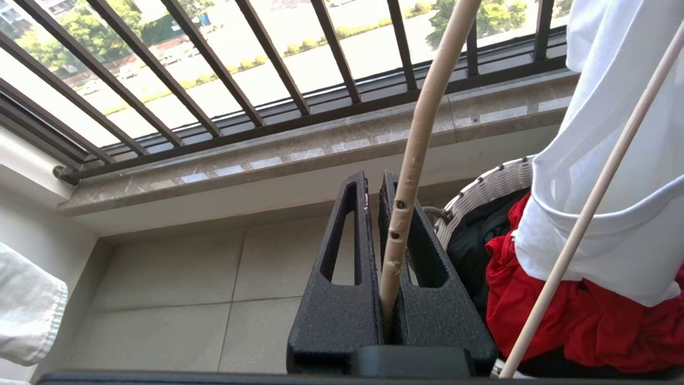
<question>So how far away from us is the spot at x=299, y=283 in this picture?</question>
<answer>about 40.5 inches</answer>
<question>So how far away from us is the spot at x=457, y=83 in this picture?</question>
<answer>about 30.7 inches</answer>
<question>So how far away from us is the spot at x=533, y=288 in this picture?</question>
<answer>about 19.7 inches</answer>
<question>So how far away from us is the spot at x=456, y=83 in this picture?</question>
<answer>about 30.8 inches</answer>
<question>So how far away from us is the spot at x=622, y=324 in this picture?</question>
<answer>about 17.4 inches</answer>
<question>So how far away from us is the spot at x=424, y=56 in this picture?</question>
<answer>about 30.7 inches</answer>
